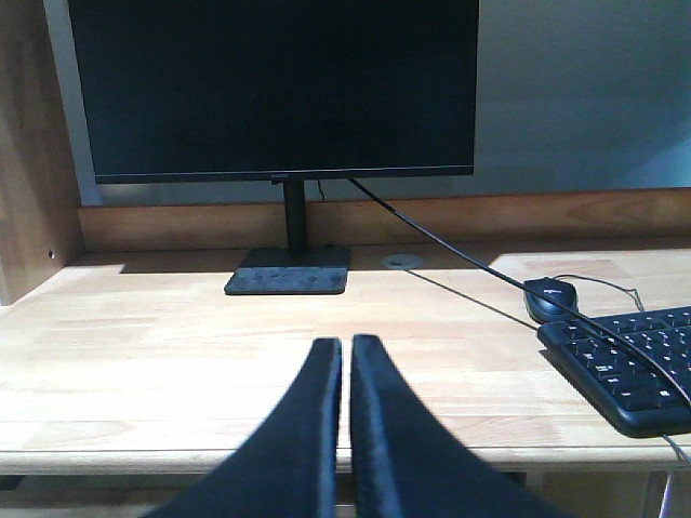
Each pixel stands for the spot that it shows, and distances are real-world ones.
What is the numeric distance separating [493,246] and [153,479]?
0.619m

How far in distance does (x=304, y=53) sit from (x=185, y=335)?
389 millimetres

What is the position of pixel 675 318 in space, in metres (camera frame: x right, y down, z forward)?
(0.347, 0.062, 0.572)

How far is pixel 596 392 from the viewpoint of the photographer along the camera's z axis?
1.591 ft

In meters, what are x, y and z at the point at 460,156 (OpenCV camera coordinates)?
(0.153, -0.138, 0.713)

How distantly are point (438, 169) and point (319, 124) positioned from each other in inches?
6.73

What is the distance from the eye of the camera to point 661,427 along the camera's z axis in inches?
17.70

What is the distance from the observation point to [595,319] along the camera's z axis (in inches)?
22.85

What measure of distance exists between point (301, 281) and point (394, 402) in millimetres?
686

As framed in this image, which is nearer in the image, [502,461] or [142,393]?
[502,461]

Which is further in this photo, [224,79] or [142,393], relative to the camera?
[224,79]

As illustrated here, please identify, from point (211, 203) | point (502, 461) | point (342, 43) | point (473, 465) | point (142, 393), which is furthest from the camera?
point (211, 203)

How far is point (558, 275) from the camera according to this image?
2.558 ft

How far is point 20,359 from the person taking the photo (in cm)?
62.4

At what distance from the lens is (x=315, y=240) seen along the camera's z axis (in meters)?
0.918

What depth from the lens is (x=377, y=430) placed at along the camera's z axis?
0.081 metres

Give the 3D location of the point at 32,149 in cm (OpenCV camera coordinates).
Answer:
(-48.3, -16.9, 83.0)

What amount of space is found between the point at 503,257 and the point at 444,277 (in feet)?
0.405

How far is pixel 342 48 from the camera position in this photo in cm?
68.3

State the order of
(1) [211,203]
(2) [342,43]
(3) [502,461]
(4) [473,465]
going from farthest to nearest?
(1) [211,203], (2) [342,43], (3) [502,461], (4) [473,465]

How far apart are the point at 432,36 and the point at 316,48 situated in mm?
148

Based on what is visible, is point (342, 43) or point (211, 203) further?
point (211, 203)

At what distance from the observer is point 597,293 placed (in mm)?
719
